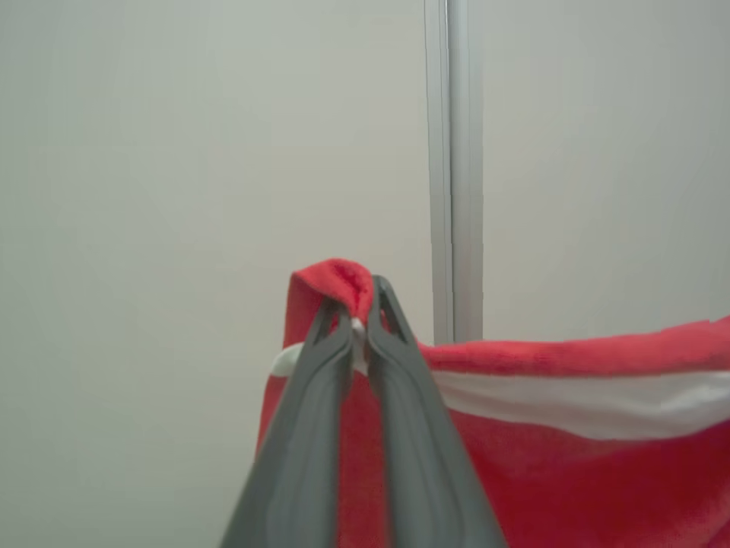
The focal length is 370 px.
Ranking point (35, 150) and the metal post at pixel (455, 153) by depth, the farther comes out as the metal post at pixel (455, 153).
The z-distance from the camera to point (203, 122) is 34.9 cm.
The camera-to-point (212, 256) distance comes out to 37.2 cm.
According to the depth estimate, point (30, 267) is 33.2 cm from the camera.
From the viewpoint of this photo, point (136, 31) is 32.7 cm away.
